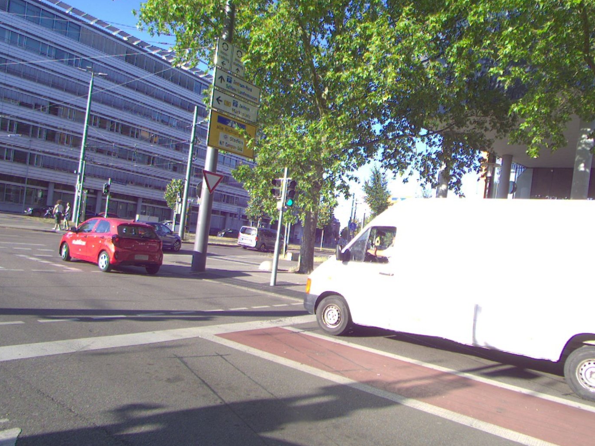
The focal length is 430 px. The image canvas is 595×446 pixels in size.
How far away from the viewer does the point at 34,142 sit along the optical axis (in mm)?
56303

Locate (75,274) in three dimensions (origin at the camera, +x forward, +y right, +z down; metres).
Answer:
(11.27, -5.54, 1.26)

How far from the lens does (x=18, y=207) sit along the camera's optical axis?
56.3m

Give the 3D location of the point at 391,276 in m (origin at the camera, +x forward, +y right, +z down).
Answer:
(6.87, 1.55, 0.85)

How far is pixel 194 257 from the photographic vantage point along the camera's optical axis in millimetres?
21827

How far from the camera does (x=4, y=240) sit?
18.1 m

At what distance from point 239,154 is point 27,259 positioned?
7.15m

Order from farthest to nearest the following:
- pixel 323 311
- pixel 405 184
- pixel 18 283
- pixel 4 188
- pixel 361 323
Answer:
pixel 4 188, pixel 405 184, pixel 18 283, pixel 323 311, pixel 361 323

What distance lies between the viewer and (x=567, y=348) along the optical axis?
5.27 metres

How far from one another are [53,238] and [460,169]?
65.9 feet

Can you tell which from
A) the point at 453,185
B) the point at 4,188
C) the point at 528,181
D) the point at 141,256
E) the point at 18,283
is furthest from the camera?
the point at 4,188

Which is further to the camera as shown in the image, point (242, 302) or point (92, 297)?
point (242, 302)

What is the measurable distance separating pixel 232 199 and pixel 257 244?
4902 centimetres

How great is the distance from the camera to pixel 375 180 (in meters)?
38.4

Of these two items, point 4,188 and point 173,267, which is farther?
point 4,188

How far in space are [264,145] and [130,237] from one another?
5.40m

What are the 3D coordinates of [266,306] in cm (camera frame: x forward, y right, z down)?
(998, -71, 187)

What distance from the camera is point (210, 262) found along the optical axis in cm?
1937

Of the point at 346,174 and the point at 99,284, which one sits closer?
the point at 99,284

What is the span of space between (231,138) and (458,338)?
1138 cm

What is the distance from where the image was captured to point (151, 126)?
67.4 meters

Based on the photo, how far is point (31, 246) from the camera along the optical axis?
17471 millimetres

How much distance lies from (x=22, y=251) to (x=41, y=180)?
1879 inches
